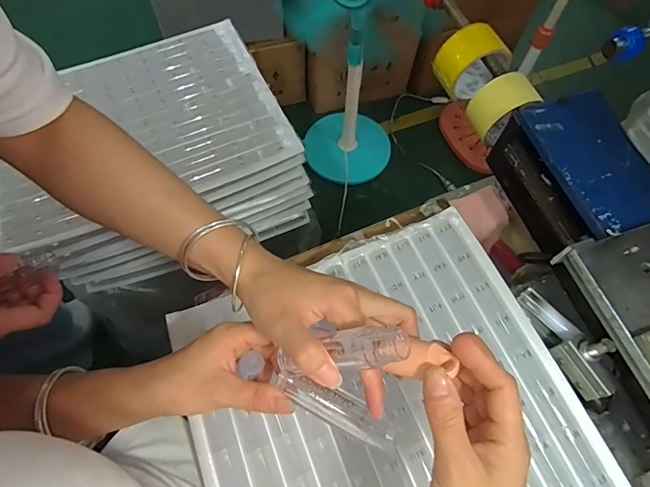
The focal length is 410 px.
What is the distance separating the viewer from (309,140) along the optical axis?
1345 mm

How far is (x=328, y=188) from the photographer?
1.28 meters

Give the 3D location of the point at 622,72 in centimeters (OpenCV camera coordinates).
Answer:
(74.3, -42.9, 103.3)

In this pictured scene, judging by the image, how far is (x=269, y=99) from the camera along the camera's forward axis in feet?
2.35

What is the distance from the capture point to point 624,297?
0.34m

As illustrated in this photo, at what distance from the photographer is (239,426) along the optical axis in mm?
384

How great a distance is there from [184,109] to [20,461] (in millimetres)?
609

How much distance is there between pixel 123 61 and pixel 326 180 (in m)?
0.67

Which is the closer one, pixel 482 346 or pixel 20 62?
pixel 482 346

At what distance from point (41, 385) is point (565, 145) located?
52.6cm

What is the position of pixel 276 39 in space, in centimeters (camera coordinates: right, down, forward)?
(-14.1, -59.6, 120.4)

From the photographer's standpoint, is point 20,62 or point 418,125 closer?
point 20,62

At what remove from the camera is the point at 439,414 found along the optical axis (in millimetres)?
233

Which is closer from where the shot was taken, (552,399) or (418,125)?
(552,399)

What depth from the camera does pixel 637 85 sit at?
1015 millimetres

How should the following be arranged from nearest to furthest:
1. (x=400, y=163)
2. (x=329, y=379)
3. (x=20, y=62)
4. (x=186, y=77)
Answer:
(x=329, y=379) < (x=20, y=62) < (x=186, y=77) < (x=400, y=163)

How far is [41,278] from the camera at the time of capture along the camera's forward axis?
1.103 ft

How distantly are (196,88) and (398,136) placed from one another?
84.3 cm

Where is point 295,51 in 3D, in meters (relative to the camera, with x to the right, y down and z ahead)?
(-0.088, -0.577, 1.237)

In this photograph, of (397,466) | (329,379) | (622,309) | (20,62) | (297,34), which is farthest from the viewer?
(297,34)

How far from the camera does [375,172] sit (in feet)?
4.29

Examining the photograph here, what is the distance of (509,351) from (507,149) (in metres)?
0.23

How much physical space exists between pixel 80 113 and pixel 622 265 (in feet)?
1.53
